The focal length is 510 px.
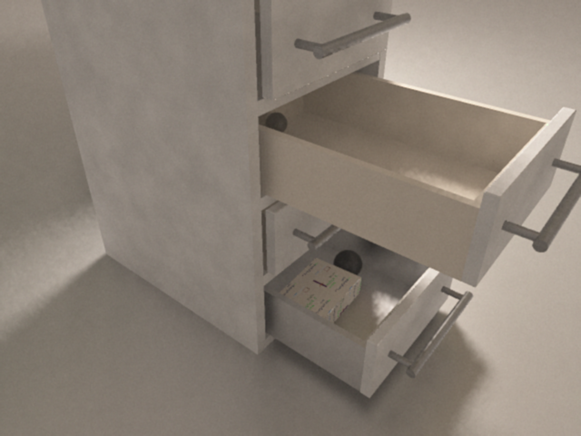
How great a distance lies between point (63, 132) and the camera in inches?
44.20

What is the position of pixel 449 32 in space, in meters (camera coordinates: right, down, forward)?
(0.572, -0.667, 1.822)

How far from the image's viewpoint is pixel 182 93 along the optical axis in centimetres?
48.0

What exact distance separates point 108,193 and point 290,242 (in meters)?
0.277

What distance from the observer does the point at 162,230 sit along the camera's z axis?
626mm

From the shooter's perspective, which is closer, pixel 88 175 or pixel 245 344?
pixel 245 344

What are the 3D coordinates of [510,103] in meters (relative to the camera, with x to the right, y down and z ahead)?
(0.553, -0.288, 1.274)

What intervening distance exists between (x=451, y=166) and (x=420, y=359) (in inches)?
8.17

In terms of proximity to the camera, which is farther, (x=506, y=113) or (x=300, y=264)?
(x=300, y=264)

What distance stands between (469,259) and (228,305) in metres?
0.313

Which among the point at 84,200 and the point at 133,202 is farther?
the point at 84,200

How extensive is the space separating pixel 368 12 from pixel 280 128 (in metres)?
0.162

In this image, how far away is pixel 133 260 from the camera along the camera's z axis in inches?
28.25

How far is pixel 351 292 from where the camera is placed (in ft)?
2.130

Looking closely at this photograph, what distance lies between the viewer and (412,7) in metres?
2.139

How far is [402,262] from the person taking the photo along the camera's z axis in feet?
2.228

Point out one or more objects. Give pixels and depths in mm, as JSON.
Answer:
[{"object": "ball", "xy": [277, 122], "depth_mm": 595}, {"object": "box", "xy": [323, 289], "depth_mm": 642}]

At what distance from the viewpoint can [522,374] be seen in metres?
0.590
